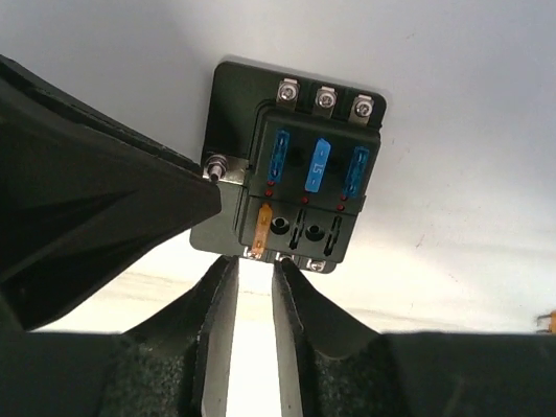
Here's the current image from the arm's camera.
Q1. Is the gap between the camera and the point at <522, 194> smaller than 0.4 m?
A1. Yes.

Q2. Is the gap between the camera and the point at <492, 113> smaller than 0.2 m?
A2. Yes.

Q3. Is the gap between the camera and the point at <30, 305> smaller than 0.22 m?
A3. Yes.

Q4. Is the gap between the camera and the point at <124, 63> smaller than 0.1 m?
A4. No.

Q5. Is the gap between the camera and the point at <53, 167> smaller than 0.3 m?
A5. Yes.

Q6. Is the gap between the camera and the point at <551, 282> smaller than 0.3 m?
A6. Yes.

